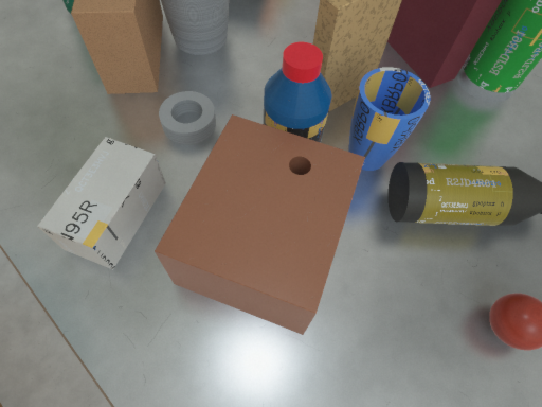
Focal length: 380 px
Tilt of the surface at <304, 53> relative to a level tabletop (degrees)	0 degrees
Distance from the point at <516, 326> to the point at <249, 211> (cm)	21.5 cm
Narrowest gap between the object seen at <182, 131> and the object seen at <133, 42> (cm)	3.1 cm
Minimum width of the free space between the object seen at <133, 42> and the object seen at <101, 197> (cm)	10.0 cm
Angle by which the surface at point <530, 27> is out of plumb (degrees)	0 degrees
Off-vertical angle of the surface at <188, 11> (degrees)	4 degrees
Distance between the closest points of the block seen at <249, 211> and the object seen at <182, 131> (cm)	4.5 cm
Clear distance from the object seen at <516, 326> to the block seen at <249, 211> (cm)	13.4 cm
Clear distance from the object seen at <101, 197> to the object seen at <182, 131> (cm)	4.8 cm
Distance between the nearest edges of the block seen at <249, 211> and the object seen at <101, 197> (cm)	5.3 cm
